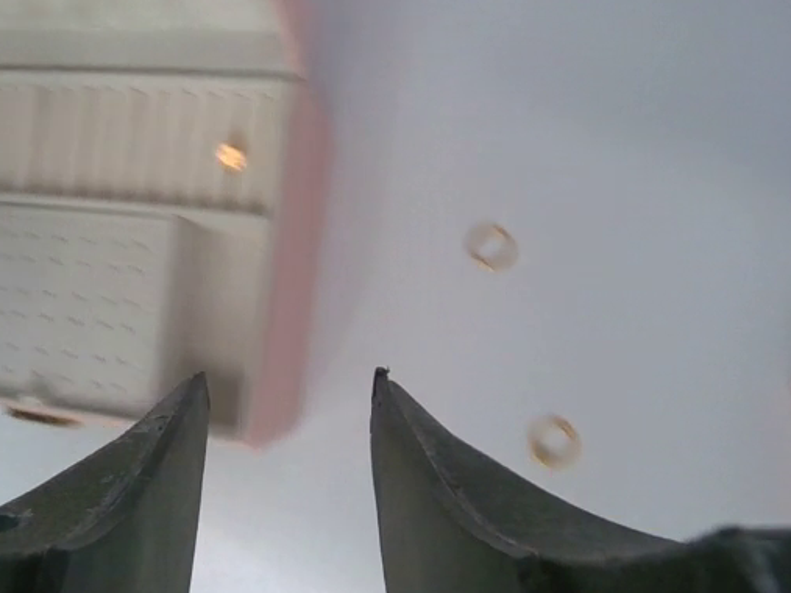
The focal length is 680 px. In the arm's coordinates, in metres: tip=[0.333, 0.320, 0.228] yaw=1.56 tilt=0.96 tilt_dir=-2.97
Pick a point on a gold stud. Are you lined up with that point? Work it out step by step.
Gold stud: at (490, 244)
Where the gripper would land if lowered straight down: (394, 366)
Offset right in the picture ≈ 0.050 m
Offset up in the picture ≈ 0.064 m
Picture right, in the arm's axes = (cos(yaw), sin(yaw)) = (cos(1.56), sin(1.56)) = (0.011, 1.000)
Picture up, in the arm's axes = (-sin(yaw), cos(yaw)) = (-1.000, 0.011)
Move = offset right × picture right + offset up × picture up = 0.050 × (0.011, 1.000) + 0.064 × (-1.000, 0.011) = (-0.063, 0.051) m
Target = tip + move = (0.333, 0.320) + (-0.063, 0.051) = (0.270, 0.371) m
Distance to move = √((-0.063)² + 0.051²) = 0.081 m
Lined up (within 0.02 m)? 0.081 ≥ 0.02, so no
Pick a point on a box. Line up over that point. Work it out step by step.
Box: at (94, 225)
Where the gripper would land if lowered straight down: (394, 366)
Offset right in the picture ≈ -0.138 m
Offset up in the picture ≈ 0.070 m
Picture right, in the arm's axes = (cos(yaw), sin(yaw)) = (cos(1.56), sin(1.56)) = (0.011, 1.000)
Picture up, in the arm's axes = (-sin(yaw), cos(yaw)) = (-1.000, 0.011)
Move = offset right × picture right + offset up × picture up = -0.138 × (0.011, 1.000) + 0.070 × (-1.000, 0.011) = (-0.072, -0.137) m
Target = tip + move = (0.333, 0.320) + (-0.072, -0.137) = (0.261, 0.183) m
Distance to move = √((-0.072)² + (-0.137)²) = 0.155 m
Lined up already (within 0.02 m)? 0.155 ≥ 0.02, so no
